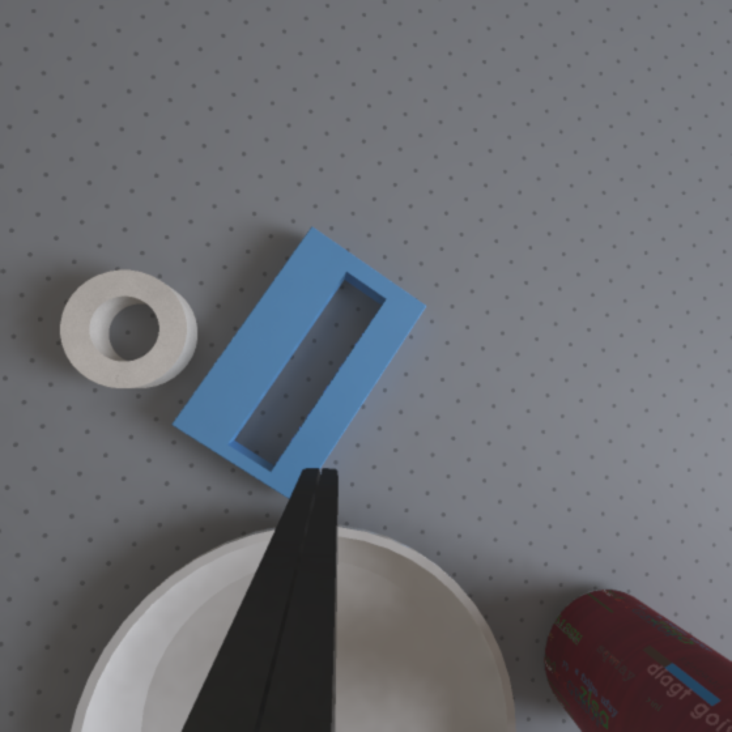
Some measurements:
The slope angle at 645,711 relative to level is 90°.
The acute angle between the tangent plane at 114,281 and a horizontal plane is 0°.
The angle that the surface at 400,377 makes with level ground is 0°.
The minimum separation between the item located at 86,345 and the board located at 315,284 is 1.5 cm.
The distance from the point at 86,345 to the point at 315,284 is 11.4 cm.
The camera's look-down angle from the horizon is 82°.
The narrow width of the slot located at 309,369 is 2.6 cm.
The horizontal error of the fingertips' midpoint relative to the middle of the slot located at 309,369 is 3.5 cm.
